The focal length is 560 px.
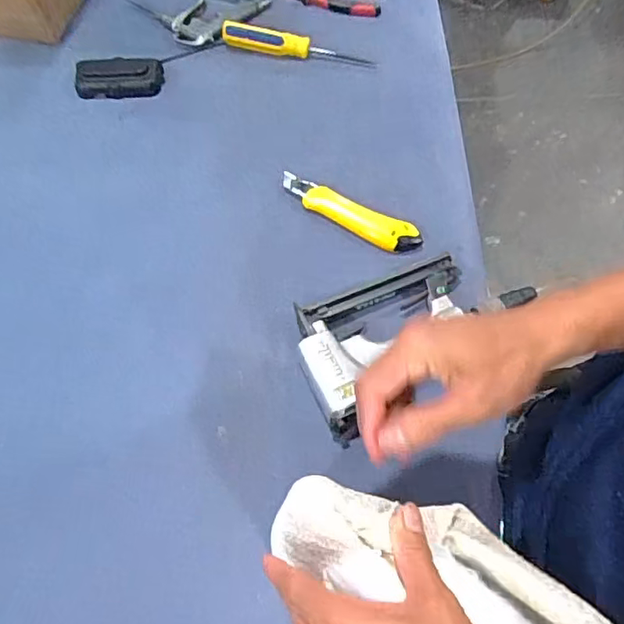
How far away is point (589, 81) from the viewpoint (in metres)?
1.653

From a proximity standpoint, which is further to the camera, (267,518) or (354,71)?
(354,71)

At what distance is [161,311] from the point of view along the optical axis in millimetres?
578

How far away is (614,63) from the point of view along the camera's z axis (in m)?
1.678

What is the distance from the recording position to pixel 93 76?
70.6cm

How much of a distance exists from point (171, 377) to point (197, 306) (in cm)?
8.0

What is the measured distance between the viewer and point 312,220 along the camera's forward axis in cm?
63.8

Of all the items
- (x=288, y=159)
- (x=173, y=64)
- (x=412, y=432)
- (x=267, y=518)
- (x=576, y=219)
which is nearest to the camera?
(x=412, y=432)

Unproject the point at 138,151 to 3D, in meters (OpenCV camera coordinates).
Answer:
(-0.206, -0.191, 0.660)

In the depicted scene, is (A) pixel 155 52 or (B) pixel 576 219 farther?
(B) pixel 576 219

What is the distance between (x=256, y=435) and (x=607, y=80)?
5.432 ft

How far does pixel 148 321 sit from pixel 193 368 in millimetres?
69

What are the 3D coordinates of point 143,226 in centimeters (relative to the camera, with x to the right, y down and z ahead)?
(-18.5, -9.4, 60.9)

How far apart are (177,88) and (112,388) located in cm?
39.7

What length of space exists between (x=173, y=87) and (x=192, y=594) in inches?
23.19

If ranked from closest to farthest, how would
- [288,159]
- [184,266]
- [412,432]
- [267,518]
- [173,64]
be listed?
[412,432] < [267,518] < [184,266] < [288,159] < [173,64]

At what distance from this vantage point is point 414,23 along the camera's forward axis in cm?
77.4

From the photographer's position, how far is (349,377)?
52.3 cm

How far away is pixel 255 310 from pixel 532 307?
311 mm

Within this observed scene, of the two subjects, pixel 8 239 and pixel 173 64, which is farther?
pixel 173 64

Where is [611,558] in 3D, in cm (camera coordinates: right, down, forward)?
(16.6, 13.7, 31.2)

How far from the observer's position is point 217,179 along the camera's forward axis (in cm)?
65.1

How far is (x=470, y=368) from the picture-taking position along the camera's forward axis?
0.328 m
